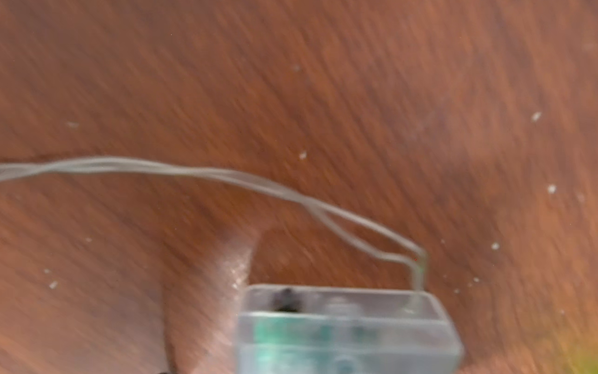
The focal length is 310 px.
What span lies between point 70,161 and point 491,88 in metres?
0.09

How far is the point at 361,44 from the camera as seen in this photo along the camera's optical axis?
0.06 metres

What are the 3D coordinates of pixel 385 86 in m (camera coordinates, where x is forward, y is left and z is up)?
(0.065, -0.017, 0.019)

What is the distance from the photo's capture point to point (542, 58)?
0.06 m

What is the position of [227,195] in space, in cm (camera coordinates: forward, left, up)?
(7.3, 1.7, -0.2)

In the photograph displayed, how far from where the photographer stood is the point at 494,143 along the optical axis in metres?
0.07

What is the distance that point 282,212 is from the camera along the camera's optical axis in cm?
7.4

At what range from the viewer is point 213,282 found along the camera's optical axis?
81 mm

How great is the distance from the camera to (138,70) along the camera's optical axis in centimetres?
6.3

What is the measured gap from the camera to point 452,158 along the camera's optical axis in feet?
0.23

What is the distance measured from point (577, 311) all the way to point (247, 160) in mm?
100

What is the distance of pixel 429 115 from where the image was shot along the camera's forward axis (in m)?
0.07

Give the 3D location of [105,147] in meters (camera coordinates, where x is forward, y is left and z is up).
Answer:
(0.068, 0.042, 0.008)

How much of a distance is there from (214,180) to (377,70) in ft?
0.13

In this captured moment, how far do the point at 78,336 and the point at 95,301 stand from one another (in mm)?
15

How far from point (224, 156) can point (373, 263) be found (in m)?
0.04

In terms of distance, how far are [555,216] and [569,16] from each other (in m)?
0.04

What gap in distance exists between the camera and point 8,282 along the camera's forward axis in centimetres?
8.0
